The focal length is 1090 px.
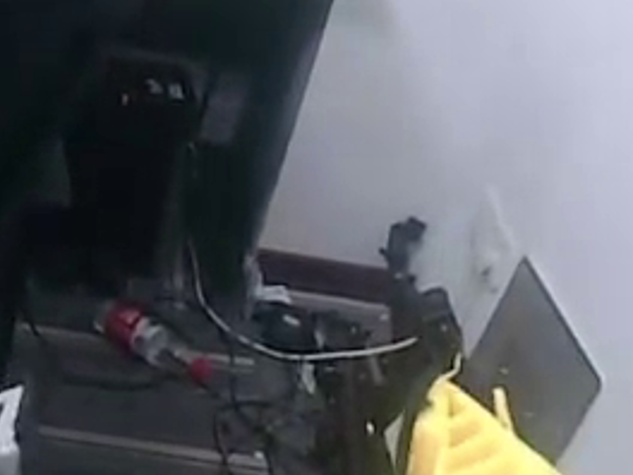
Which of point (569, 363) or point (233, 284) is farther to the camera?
point (233, 284)

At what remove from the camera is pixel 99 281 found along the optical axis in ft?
5.798

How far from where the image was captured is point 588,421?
1.295 metres

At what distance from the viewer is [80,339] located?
5.419 feet

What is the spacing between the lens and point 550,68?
147.5 centimetres

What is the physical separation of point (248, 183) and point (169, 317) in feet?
0.820

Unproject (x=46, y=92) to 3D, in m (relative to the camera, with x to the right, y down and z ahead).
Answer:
(-0.181, -0.098, 0.713)

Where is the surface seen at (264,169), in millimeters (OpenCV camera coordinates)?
(-80, -108, 1715)

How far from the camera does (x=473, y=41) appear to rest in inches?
63.44

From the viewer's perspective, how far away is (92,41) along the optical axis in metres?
0.711

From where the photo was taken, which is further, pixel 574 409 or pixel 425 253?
pixel 425 253

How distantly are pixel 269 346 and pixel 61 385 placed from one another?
0.341m

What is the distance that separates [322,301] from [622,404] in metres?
0.671

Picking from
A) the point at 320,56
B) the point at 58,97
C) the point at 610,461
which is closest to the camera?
the point at 58,97

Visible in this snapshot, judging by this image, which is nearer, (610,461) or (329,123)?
(610,461)

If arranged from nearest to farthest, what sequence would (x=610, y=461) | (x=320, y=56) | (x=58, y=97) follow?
1. (x=58, y=97)
2. (x=610, y=461)
3. (x=320, y=56)

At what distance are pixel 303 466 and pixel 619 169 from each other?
0.590 meters

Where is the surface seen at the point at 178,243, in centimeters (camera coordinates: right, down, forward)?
(-22.2, 1.0, 175.5)

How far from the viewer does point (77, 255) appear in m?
1.746

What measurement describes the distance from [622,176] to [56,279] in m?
0.901

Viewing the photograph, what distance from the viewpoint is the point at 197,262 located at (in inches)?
71.59

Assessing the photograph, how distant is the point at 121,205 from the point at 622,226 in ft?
2.543

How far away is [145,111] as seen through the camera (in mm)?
1629
